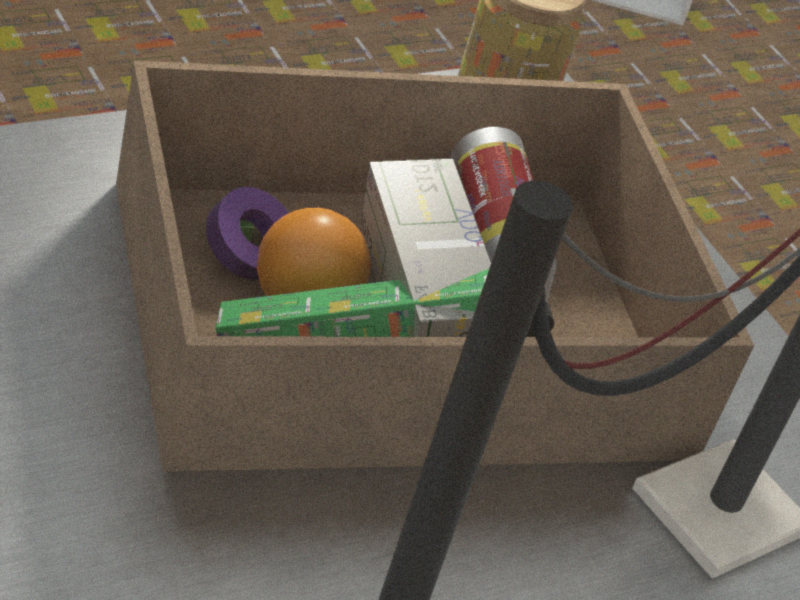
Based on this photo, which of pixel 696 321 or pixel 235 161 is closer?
pixel 696 321

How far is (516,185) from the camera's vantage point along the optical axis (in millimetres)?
1348

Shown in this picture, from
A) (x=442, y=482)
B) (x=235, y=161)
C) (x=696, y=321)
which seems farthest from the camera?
(x=235, y=161)

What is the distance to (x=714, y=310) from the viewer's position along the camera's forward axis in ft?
4.264

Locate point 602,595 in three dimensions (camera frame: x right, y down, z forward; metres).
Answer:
(0.137, 0.200, 1.222)

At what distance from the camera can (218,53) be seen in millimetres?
2977

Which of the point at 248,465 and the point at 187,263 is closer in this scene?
the point at 248,465

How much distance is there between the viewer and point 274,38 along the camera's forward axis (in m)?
3.043

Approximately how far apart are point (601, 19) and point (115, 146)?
6.522ft

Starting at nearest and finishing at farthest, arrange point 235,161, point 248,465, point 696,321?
point 248,465
point 696,321
point 235,161

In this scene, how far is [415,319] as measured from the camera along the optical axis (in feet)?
4.072

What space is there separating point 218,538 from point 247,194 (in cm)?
30.3

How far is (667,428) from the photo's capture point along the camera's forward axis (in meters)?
1.304

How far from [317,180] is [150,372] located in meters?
0.264

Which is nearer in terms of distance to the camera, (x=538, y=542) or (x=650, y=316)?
(x=538, y=542)

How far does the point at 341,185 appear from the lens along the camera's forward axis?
146.7 cm

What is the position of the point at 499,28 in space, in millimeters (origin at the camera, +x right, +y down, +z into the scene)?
(81, -222, 1478)

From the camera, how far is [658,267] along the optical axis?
1.388m

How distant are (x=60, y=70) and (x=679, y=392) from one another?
5.864 ft

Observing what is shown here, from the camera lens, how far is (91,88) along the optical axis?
283.5 centimetres

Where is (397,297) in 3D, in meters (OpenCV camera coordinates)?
(-0.002, -0.002, 1.252)

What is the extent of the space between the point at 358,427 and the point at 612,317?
0.292 metres

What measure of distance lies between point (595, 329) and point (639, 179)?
123 mm
